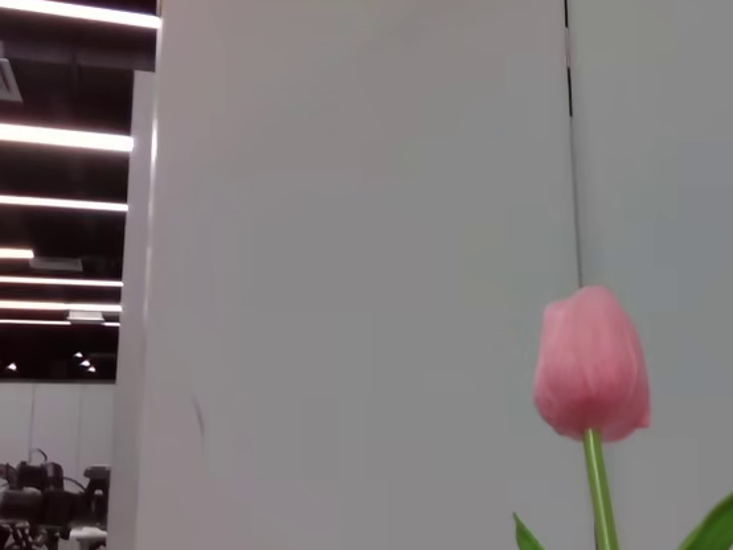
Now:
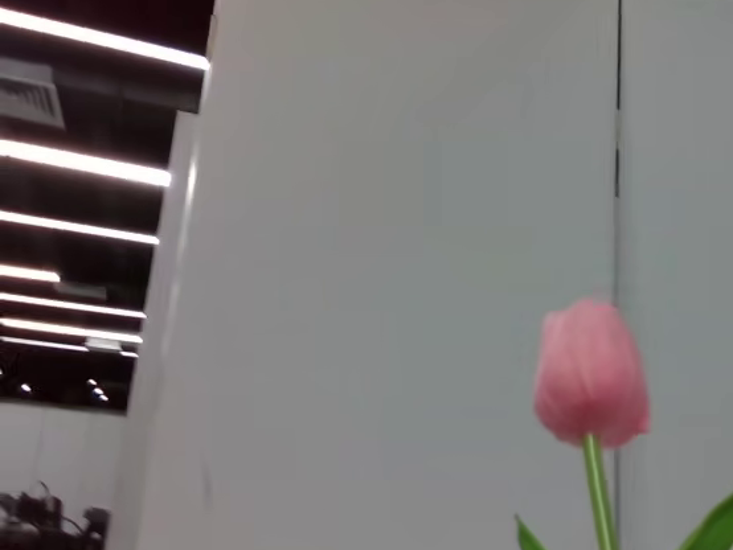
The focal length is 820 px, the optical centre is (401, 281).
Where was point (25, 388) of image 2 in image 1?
[12, 367]
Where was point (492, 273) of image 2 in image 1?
[452, 198]
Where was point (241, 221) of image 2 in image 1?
[205, 167]
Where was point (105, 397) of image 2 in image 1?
[92, 368]
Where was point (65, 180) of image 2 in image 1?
[28, 154]
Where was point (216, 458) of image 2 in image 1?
[204, 392]
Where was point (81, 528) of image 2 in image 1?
[83, 486]
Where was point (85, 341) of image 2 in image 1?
[66, 315]
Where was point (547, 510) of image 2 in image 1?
[519, 415]
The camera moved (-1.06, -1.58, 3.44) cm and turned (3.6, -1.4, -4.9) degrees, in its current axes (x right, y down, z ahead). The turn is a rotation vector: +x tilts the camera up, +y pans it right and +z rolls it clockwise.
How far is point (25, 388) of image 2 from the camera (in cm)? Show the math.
In image 1: (12, 367)
Lens distortion: small
Without the rotation = (12, 367) rotated by (-3.6, 1.4, 4.9) degrees = (25, 385)
Parallax in y = 385 - 388 = -3 px, too small to triangulate
Estimated depth ≈ 577.3 cm
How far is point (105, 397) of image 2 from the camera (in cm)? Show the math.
In image 1: (92, 368)
Lens distortion: small
Without the rotation = (92, 368) rotated by (-3.6, 1.4, 4.9) degrees = (104, 393)
Parallax in y = 393 - 397 = -4 px, too small to triangulate
Estimated depth ≈ 610.4 cm
